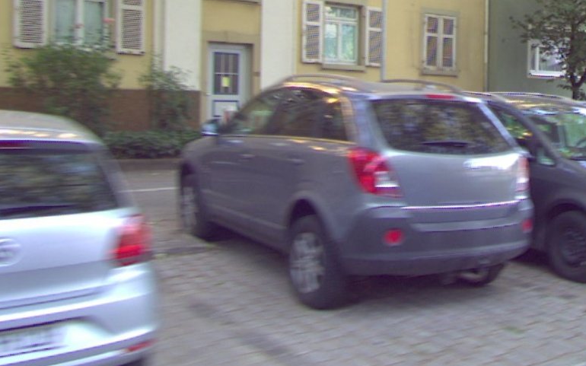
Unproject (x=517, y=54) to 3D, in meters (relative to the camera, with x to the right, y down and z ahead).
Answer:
(7.04, -3.88, 22.84)

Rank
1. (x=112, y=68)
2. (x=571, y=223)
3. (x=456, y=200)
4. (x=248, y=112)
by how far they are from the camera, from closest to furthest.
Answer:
(x=456, y=200), (x=571, y=223), (x=248, y=112), (x=112, y=68)

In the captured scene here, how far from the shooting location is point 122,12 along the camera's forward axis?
672 inches

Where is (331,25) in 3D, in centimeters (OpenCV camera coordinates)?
(104, -405, 2011)

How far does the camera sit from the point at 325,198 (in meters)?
5.65

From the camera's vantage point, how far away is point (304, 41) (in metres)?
19.4

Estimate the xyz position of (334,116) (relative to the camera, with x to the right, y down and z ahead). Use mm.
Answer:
(327, -492, 5848)

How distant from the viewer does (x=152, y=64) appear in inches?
692

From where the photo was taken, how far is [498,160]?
5595 millimetres

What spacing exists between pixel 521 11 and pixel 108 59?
1287 cm

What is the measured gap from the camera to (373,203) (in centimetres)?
528

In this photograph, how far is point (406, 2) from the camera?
2101 cm

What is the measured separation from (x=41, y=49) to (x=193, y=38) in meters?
3.21

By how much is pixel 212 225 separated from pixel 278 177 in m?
1.97

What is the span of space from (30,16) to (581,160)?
12.8m

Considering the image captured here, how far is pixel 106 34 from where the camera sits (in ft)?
56.3

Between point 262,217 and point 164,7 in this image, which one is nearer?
point 262,217

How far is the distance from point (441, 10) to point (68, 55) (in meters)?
11.6

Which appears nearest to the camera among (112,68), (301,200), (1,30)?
(301,200)

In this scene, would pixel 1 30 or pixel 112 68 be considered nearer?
pixel 1 30

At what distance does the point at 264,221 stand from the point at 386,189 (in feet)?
5.55

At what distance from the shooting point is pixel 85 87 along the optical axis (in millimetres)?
14110
